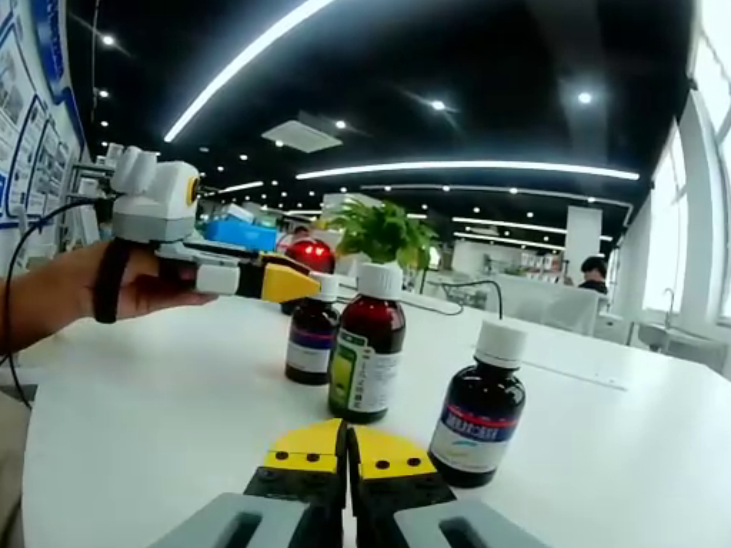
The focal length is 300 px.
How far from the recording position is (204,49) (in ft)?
7.096

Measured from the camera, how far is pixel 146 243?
19.4 centimetres

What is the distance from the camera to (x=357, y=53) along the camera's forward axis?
2.336 m

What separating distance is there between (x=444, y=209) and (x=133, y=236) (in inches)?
215.45

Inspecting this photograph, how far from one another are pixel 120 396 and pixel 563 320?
123.3 centimetres

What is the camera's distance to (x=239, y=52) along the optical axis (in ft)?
7.018

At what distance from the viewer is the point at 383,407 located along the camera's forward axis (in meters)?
0.205

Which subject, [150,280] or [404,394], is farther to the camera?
[404,394]

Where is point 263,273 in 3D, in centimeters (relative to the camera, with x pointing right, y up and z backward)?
(-8.0, 0.1, -22.6)

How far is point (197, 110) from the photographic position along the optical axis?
3222mm

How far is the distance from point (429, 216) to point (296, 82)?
3.173m

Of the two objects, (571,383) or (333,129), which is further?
(333,129)

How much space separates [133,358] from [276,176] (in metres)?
5.545

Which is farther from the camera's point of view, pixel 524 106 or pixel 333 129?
pixel 333 129

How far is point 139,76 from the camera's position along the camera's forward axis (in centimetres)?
237.5

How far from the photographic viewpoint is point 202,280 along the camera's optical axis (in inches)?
8.04

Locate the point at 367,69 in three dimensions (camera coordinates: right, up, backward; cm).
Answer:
(3.6, 208.7, -255.7)

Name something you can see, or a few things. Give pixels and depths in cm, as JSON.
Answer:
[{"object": "green label", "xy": [364, 348], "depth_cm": 19.6}, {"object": "table", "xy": [144, 413], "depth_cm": 14.5}, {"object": "blue label", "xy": [476, 418], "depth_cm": 13.6}]
